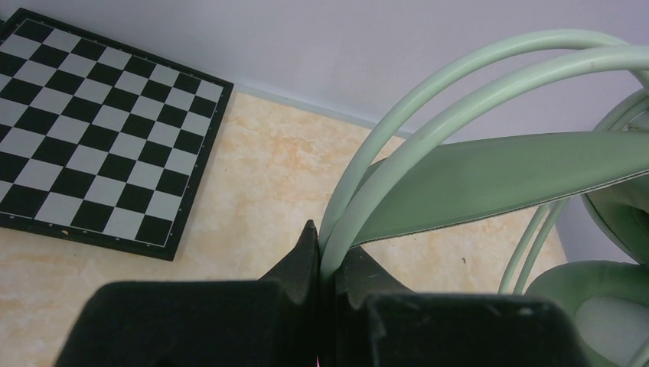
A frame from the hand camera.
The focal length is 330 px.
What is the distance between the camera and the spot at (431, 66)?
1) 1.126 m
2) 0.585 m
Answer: 2) 0.585 m
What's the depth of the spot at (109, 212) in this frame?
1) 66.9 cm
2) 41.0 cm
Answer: 2) 41.0 cm
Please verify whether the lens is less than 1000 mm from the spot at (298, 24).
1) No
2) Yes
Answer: 2) Yes
